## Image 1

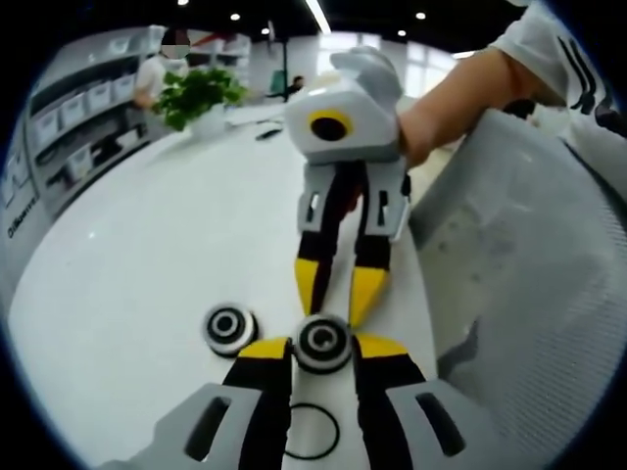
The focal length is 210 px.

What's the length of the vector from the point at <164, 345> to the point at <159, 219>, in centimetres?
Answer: 21.7 cm
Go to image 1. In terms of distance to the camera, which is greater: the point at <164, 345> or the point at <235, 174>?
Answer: The point at <235, 174>
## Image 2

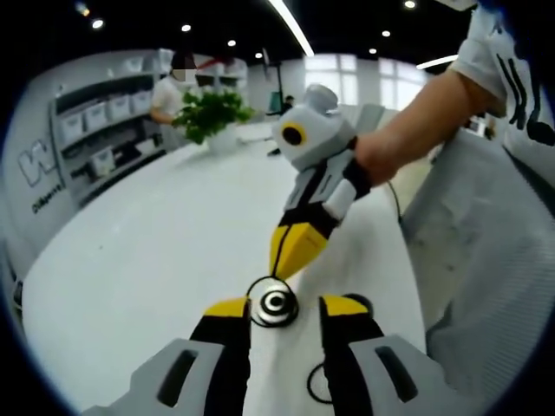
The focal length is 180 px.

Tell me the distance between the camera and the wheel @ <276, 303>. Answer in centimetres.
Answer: 16.0 cm
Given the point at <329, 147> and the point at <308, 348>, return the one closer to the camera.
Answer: The point at <308, 348>
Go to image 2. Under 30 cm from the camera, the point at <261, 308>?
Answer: Yep
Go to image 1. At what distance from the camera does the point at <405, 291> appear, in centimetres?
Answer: 17.7 cm
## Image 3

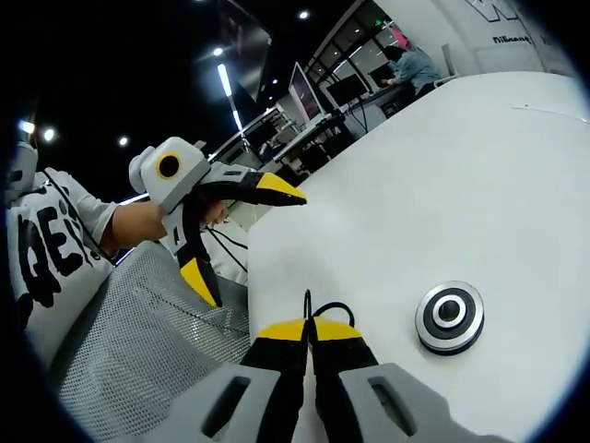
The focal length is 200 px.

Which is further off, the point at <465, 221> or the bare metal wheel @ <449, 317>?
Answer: The point at <465, 221>
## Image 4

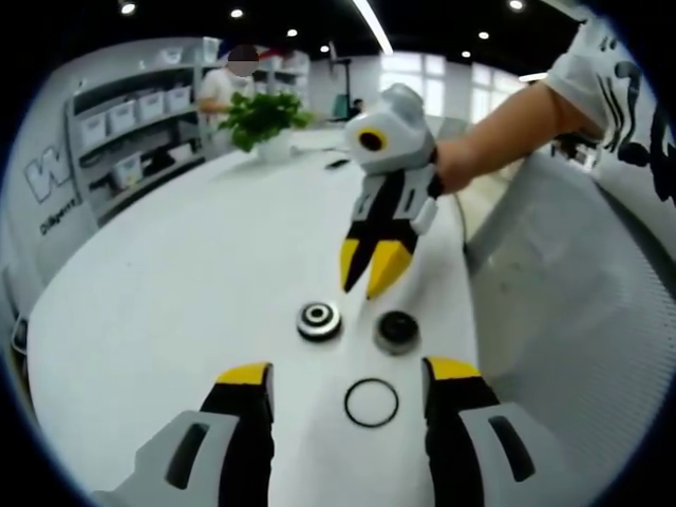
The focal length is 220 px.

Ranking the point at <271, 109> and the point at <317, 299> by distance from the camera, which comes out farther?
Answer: The point at <271, 109>
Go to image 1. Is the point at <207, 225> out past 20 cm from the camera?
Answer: Yep
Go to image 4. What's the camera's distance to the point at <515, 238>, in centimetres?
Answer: 22.8 cm
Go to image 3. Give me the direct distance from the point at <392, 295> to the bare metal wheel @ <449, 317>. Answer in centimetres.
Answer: 5.7 cm
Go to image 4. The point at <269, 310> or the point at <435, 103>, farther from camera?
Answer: The point at <435, 103>
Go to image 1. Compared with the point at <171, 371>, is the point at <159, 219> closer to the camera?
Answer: Nope
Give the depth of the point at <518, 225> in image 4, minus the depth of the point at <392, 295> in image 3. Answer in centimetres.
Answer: 9.6 cm
